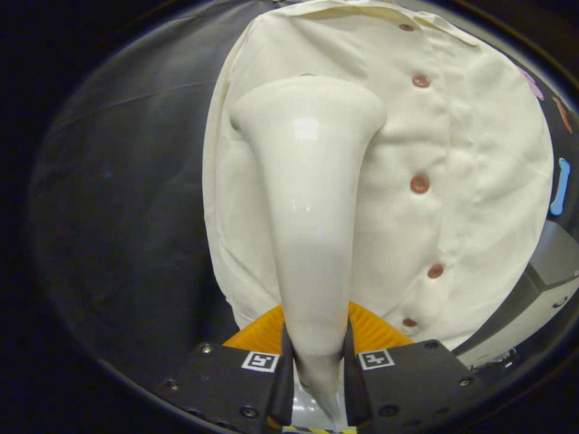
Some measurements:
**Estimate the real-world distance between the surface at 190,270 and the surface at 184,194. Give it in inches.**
Around 6.8 in.

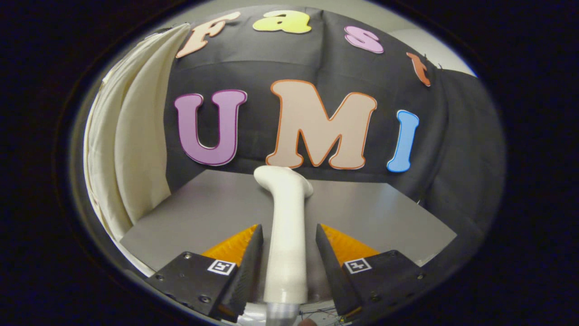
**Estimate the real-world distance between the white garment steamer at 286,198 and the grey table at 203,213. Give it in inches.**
Around 5.1 in.

